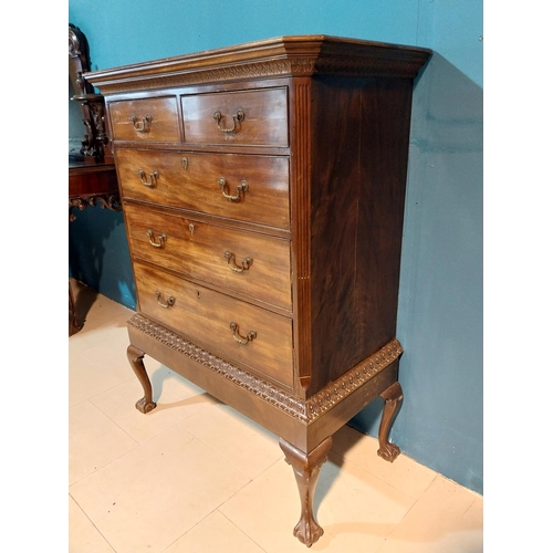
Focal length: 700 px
Pick the farther one: the chest of drawers seen at 271,230 or pixel 128,174. pixel 128,174
What distance is there between the moulded cornice seen at 268,62 and pixel 86,470? 1.70 metres
If you measured from the camera, how much farther would pixel 86,470 be than the moulded cornice seen at 268,62? 0.83 metres
distance pixel 463,386 and the chest of drawers seen at 271,230 0.90 metres
I need the actual distance from pixel 128,174 to pixel 457,64, not the on-screen one. 1.18 metres
Depth to pixel 457,64, please. 2.09 metres
From where this photo was taken, how far away is pixel 463,386? 2.37 metres
